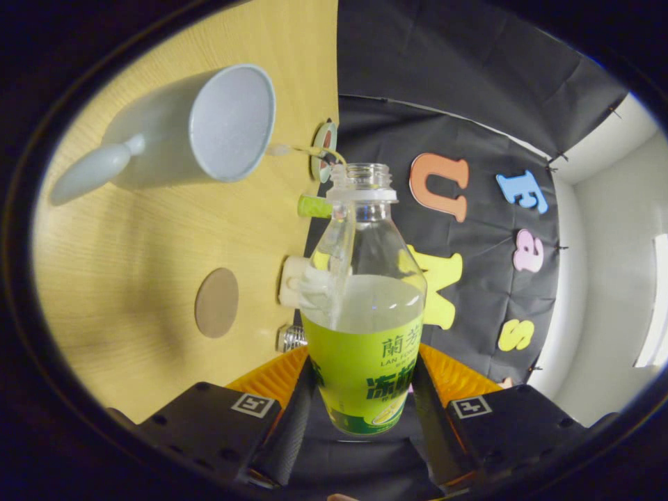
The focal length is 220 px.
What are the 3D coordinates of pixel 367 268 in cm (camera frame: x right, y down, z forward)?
(1.3, 0.9, 9.1)

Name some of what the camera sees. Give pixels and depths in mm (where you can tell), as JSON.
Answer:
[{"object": "tabletop", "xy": [145, 278]}, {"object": "round coaster", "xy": [216, 303]}, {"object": "cup", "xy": [194, 132]}, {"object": "bottle", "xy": [364, 306], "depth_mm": 86}]

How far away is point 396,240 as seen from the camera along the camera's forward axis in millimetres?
97

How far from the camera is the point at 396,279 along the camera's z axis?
0.09 m

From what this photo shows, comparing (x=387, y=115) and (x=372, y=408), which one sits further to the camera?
(x=387, y=115)

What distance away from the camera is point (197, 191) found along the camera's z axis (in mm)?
227

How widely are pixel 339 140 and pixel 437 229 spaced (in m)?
0.55

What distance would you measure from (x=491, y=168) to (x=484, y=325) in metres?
0.84

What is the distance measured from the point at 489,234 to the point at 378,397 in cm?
94.2

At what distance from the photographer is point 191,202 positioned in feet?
0.74

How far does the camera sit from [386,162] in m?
0.77

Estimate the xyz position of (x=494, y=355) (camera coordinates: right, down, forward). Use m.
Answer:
(0.717, 0.567, 0.720)

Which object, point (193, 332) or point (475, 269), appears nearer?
point (193, 332)

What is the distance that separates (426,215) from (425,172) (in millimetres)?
203

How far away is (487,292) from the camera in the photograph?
0.75 m

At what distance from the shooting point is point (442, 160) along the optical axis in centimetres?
78.2

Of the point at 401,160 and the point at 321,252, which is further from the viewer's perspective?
the point at 401,160

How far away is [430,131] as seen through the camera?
776 millimetres
